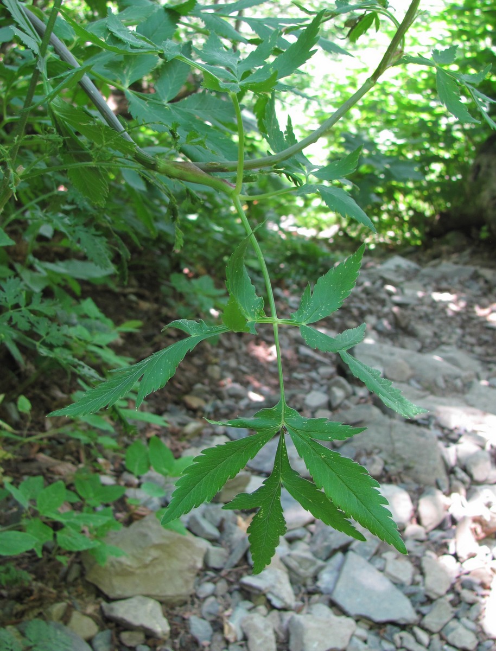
1. how far apart the white rock at (139, 615) and the gray rock at (148, 563)
(in m)
0.10 m.
2. Is the white rock at (139, 615) less than 3 m away from where the picture was taken?
Yes.
3. Which has the larger depth value, the surface at (88, 313) or the surface at (417, 467)?
The surface at (417, 467).
4. I want the one farther from the camera, the surface at (177, 433) or the gray rock at (148, 563).
The surface at (177, 433).
5. what is distance of the surface at (439, 533) to the camera
(in m)
1.61 m.
6. Length of the straight line joining the surface at (88, 313) and the surface at (417, 467)? (in m)
0.75 m.
